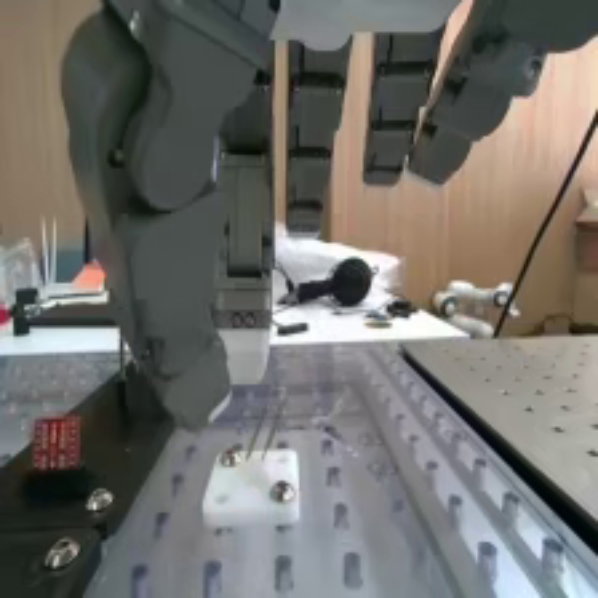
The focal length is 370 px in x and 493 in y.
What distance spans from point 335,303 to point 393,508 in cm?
86.7

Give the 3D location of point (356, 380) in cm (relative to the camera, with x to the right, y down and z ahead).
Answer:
(4.3, 5.0, 29.3)

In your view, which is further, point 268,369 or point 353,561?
point 268,369

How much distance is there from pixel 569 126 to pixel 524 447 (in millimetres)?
3409

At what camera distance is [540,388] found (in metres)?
0.274

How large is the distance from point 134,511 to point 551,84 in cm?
351.0

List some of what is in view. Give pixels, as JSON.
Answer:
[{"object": "thin wires", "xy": [268, 436]}]

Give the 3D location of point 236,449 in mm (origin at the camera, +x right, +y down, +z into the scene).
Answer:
(-36, 63, 200)

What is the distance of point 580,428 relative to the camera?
21.7cm

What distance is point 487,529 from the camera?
0.473ft

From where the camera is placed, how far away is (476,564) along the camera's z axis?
0.130 meters

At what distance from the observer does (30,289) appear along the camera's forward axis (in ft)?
3.261

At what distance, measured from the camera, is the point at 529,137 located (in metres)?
2.767

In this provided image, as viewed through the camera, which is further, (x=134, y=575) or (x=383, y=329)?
(x=383, y=329)

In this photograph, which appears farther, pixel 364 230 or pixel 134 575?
pixel 364 230

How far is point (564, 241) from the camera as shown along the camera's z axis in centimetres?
286.4

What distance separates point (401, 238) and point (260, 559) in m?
2.617

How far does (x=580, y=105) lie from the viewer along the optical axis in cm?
278.8
